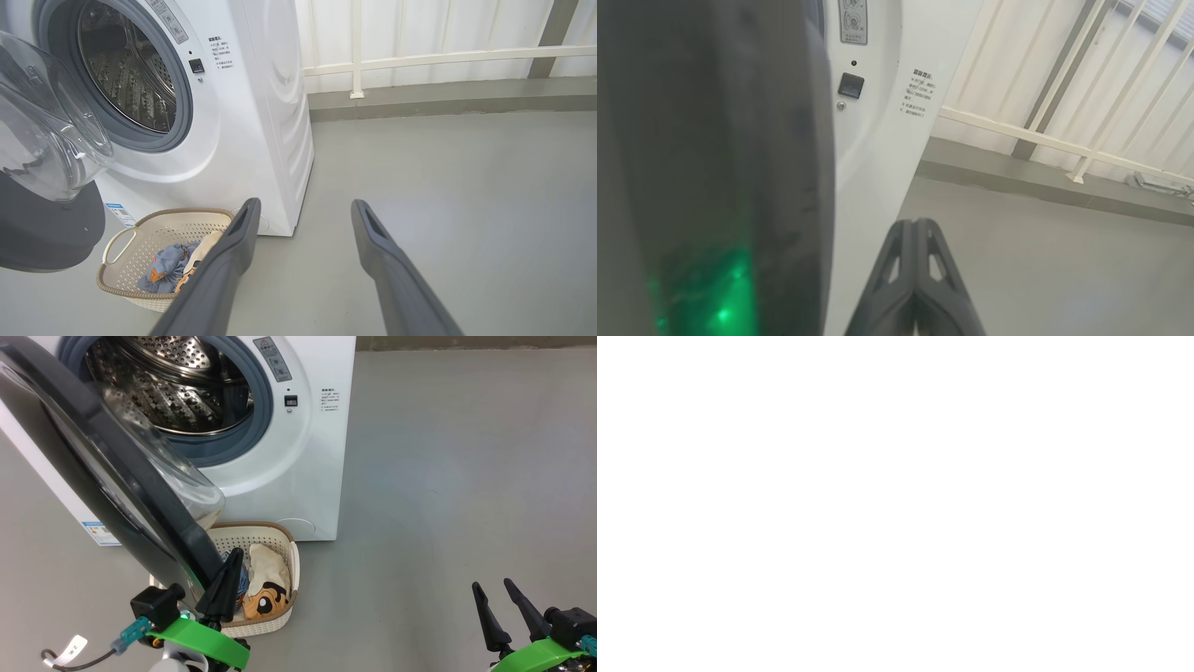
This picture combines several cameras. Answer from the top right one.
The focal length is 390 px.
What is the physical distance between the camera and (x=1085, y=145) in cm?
151.7

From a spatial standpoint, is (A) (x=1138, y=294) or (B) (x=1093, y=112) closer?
(A) (x=1138, y=294)

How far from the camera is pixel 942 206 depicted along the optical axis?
3.982 feet

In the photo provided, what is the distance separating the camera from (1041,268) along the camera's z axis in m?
1.088

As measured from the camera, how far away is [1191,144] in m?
1.616

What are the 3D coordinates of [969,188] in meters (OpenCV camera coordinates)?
(0.267, 0.076, 1.404)

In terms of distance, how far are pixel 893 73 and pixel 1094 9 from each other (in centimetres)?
110.4

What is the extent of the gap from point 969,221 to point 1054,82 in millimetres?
586

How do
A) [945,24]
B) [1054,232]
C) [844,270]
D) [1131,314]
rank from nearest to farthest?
[945,24]
[844,270]
[1131,314]
[1054,232]

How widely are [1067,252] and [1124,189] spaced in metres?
0.619

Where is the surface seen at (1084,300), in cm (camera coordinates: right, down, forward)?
(50.2, 35.3, 102.1)

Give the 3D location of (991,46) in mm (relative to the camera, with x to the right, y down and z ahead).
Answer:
(315, -397, 1269)

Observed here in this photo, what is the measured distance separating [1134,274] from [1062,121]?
0.582 meters

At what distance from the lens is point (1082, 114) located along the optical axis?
1.442 metres

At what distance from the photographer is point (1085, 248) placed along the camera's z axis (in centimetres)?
128.1

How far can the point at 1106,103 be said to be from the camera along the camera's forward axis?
1.429m

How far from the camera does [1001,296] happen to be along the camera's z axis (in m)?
0.930

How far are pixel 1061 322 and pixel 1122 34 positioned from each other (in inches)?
37.54

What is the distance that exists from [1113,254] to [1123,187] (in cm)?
46.7

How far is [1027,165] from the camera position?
159.4cm

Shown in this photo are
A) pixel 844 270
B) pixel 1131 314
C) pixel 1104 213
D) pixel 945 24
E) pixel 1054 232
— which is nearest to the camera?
pixel 945 24

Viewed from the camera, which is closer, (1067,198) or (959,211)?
(959,211)

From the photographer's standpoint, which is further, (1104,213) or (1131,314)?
(1104,213)
